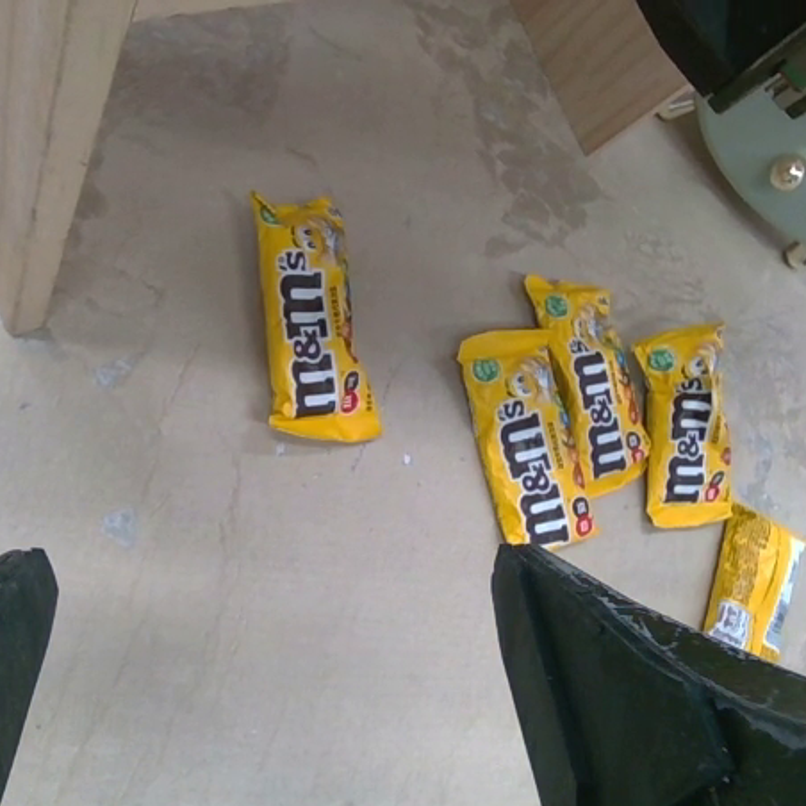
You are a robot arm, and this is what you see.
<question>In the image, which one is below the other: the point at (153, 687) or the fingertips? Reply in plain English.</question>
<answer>The point at (153, 687) appears below the fingertips in the image.</answer>
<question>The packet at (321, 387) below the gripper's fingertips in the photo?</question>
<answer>No.</answer>
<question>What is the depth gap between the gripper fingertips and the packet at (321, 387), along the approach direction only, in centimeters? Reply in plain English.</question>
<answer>The packet at (321, 387) lies ahead of the gripper tips, along the gripper axis, by 18.2 cm.</answer>
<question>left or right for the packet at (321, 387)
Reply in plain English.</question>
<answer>In the photo, the packet at (321, 387) is found to the right of the gripper.</answer>
